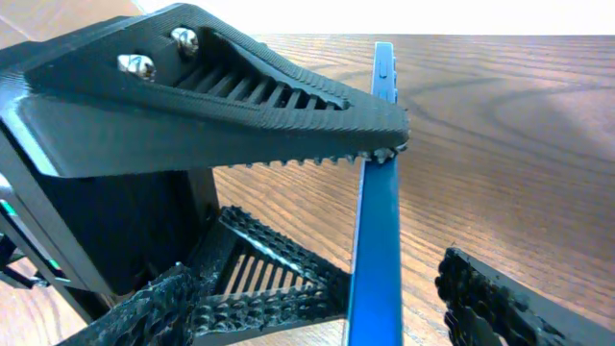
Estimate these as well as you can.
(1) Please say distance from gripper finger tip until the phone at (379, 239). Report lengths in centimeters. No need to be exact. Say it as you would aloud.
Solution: four centimetres
